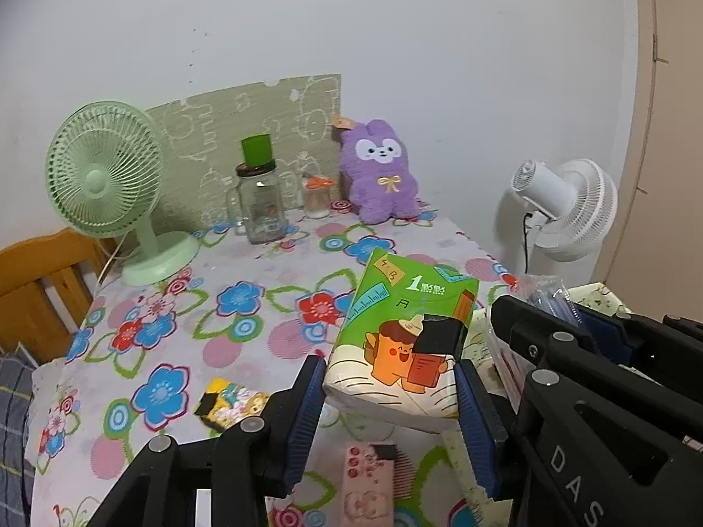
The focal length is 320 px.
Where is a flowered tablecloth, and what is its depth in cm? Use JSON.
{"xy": [258, 312], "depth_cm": 39.6}
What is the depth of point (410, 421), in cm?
11.2
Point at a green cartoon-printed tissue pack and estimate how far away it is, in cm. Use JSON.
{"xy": [410, 333], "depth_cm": 12.1}
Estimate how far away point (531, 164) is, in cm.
67.8
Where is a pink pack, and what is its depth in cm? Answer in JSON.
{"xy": [370, 496], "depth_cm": 20.7}
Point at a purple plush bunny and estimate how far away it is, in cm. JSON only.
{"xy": [380, 171], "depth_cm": 57.2}
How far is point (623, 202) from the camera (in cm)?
96.8
